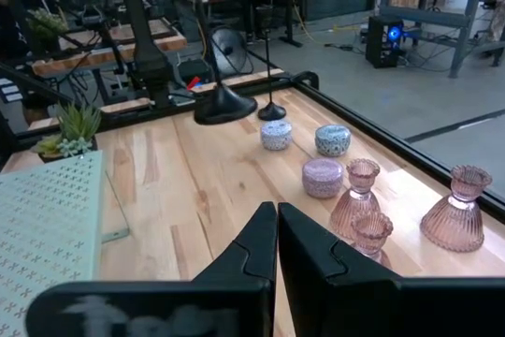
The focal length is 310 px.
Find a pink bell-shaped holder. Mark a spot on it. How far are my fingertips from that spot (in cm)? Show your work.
Where the fingertips would meet: pixel (282, 218), depth ≈ 10.9 cm
Pink bell-shaped holder: pixel (453, 220), depth ≈ 36.0 cm
Forward = object depth - fingertip depth = 36.0 - 10.9 = 25.1 cm
Right of the fingertips ≈ 22.8 cm
Down from the fingertips ≈ 4.6 cm
Total distance = √(forward² + right² + down²) = √(25.1² + 22.8² + 4.6²) = 34.2 cm
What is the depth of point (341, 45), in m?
4.115
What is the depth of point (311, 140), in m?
0.611
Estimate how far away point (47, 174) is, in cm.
34.1
